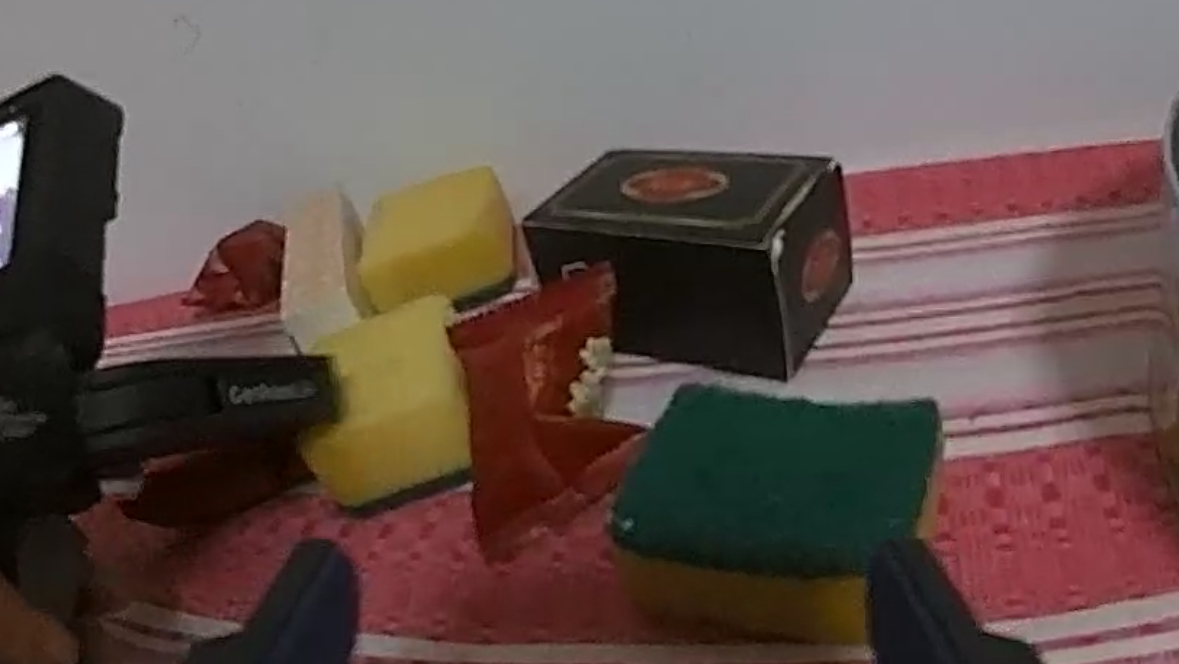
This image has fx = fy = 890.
Prompt: Suppose a pointer is wrongly resting on the green-topped sponge @ (x=757, y=507) instead of the yellow sponge @ (x=401, y=435). To fix it, should it slide right or left in the picture?
[A] right
[B] left
Response: B

Prompt: If the green-topped sponge @ (x=757, y=507) were turned to face toward the yellow sponge @ (x=401, y=435), which way would it face in the image, left or right?
[A] left
[B] right
Response: A

